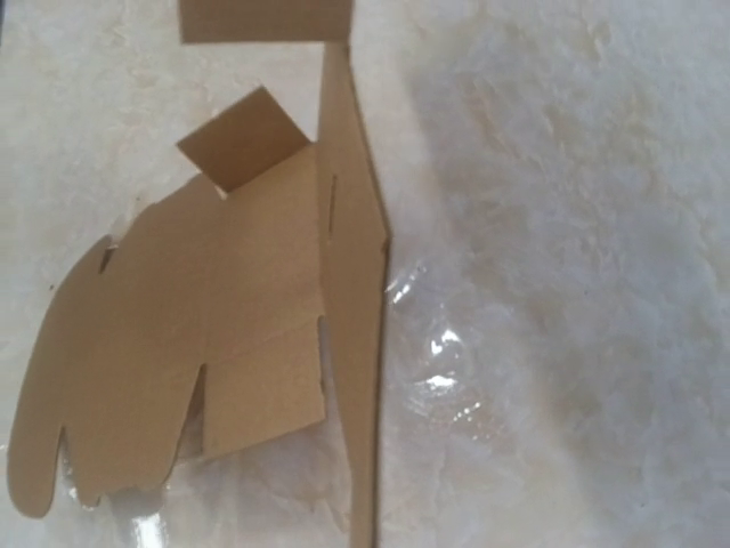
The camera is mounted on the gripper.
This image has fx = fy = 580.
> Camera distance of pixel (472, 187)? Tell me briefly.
Roughly 37.9 cm from the viewpoint.
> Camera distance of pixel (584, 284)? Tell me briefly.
Roughly 34.9 cm from the viewpoint.
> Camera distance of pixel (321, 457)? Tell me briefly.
Roughly 32.0 cm from the viewpoint.
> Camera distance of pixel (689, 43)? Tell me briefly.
Roughly 41.9 cm from the viewpoint.
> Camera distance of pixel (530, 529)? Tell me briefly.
Roughly 29.8 cm from the viewpoint.
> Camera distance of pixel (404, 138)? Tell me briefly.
Roughly 39.6 cm from the viewpoint.
